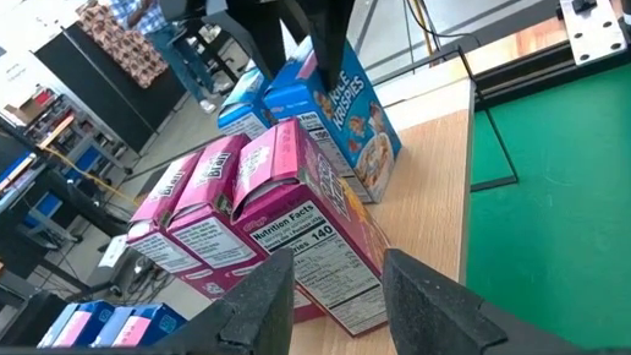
Operator: Are the camera and point x=190, y=184 separated by more than 60 cm? Reply YES or NO.
Robot: NO
Operator: Estimate how far from the lens point x=363, y=306 is.
Robot: 23.0 cm
Operator: distance camera point x=93, y=247
Robot: 352.8 cm
Operator: what depth is point x=97, y=59 at
Robot: 482.2 cm
Operator: Find the real distance, not the image one, between point x=363, y=306 and point x=281, y=138.
Robot: 10.8 cm
